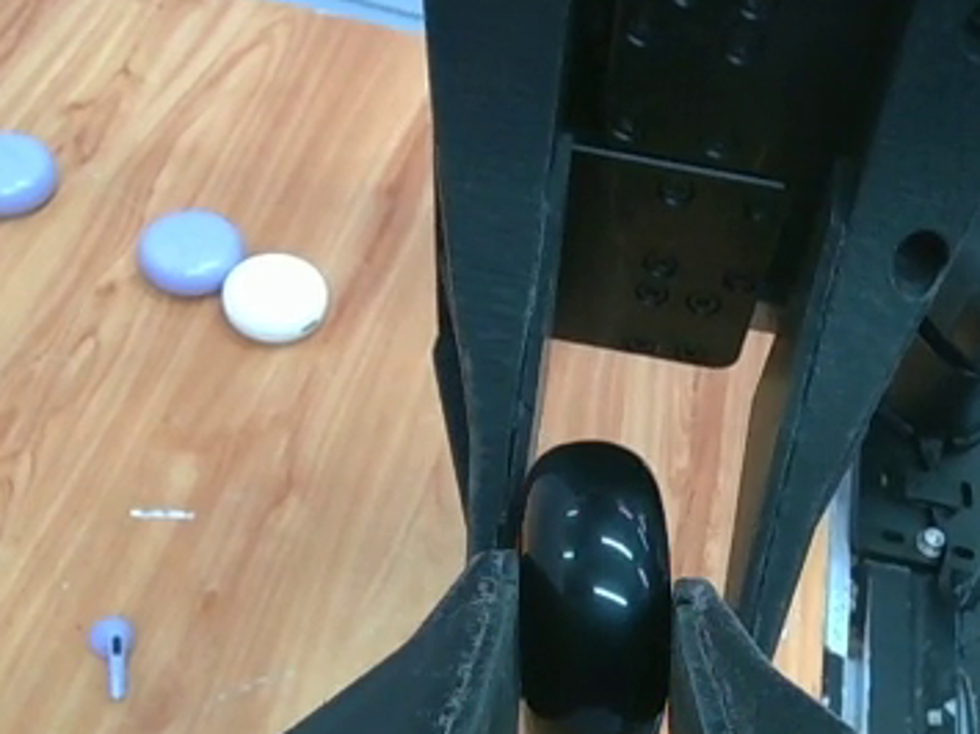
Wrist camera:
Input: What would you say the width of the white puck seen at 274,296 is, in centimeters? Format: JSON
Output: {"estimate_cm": 5.0}
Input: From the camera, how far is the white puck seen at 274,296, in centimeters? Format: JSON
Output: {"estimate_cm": 51.6}
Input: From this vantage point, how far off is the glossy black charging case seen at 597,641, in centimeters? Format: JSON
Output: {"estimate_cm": 13.4}
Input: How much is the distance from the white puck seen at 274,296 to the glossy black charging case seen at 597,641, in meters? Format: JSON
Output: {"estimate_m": 0.424}
